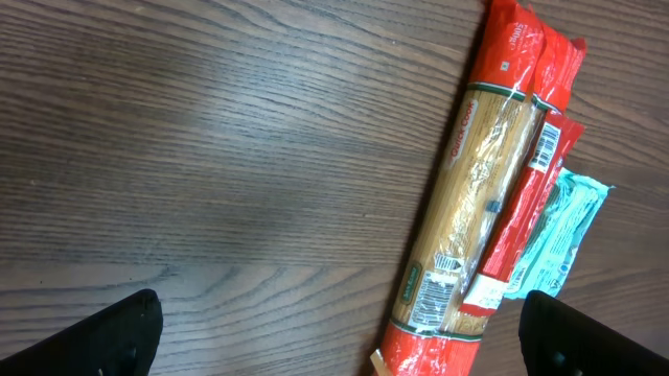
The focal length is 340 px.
deeper of the spot at 70,228 and the spot at 374,323: the spot at 374,323
the spot at 553,205/the spot at 220,90 farther from lens: the spot at 553,205
real distance the spot at 553,205 to the spot at 168,227: 28.7 centimetres
the spot at 168,227 distance from lens: 19.7 centimetres
the spot at 262,67 depth estimate: 19.6 centimetres
lens-to-spot at 33,305 distance: 18.1 centimetres
